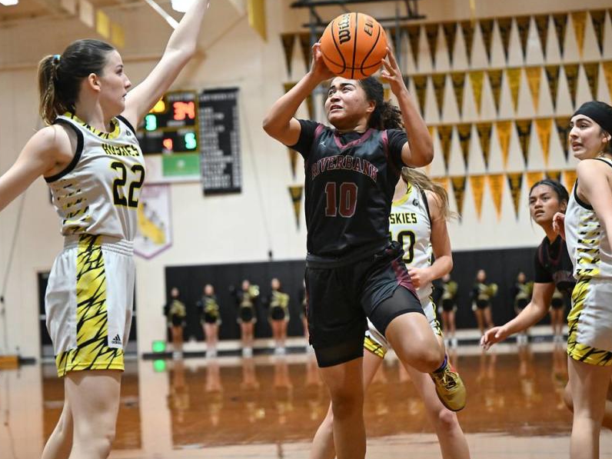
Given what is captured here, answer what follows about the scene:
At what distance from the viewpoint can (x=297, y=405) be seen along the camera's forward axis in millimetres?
7903

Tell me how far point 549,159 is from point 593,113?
43.7 feet

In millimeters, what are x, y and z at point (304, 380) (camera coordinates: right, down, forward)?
(-15, 1881, 10521)

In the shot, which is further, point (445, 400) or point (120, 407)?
point (120, 407)

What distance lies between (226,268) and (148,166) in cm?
269

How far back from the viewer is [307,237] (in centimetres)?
349

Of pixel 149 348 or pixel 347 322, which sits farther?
pixel 149 348

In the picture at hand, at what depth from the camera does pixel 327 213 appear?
3362 mm

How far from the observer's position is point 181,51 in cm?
348

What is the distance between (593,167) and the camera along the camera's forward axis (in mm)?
3497

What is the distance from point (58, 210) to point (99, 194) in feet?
0.77

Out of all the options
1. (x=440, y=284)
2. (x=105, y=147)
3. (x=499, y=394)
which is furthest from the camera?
(x=440, y=284)

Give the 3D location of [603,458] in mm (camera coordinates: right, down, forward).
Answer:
(1661, 1277, 4717)

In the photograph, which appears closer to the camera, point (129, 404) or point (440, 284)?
point (129, 404)

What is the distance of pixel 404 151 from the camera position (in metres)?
3.34

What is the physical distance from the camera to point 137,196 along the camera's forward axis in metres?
3.00

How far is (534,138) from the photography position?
16624 mm

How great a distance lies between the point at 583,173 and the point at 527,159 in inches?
534

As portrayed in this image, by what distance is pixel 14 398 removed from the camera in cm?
1005

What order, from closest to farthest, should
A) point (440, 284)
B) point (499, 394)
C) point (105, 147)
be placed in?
point (105, 147), point (499, 394), point (440, 284)

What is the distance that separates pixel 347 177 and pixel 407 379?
6976 millimetres

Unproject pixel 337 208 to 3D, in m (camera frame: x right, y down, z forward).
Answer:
(0.13, -0.08, 3.35)

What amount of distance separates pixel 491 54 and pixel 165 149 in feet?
22.3
